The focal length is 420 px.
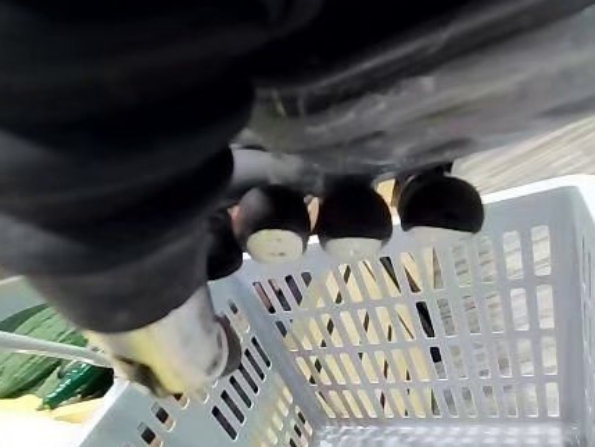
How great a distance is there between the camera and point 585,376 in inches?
10.58

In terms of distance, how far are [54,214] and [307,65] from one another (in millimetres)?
49

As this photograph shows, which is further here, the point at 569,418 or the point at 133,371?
the point at 569,418

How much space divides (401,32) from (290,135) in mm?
26

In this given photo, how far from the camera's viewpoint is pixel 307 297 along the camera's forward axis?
32.0 centimetres

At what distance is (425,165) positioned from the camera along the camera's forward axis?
97 millimetres

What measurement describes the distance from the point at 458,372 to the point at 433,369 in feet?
0.06

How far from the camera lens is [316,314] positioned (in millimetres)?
327

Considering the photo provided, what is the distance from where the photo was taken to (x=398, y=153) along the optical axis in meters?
0.09

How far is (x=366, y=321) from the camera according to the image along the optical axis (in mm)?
317

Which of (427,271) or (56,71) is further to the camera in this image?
(427,271)

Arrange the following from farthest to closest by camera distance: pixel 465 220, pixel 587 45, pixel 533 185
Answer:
pixel 533 185
pixel 465 220
pixel 587 45

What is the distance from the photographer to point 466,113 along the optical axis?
7.9cm

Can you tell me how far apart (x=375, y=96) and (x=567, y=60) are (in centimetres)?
2.9

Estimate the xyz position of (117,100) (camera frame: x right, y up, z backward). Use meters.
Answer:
(-0.022, 0.015, -0.050)

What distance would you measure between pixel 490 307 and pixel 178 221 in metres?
0.27

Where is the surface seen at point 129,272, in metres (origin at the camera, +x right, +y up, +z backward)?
(-0.026, -0.008, -0.063)

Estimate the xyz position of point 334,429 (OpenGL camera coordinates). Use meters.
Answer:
(0.035, -0.194, -0.382)

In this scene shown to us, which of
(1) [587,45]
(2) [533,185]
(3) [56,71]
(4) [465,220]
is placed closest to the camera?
(3) [56,71]

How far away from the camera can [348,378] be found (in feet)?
1.16

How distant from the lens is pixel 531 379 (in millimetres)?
299

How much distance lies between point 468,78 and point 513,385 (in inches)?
11.89
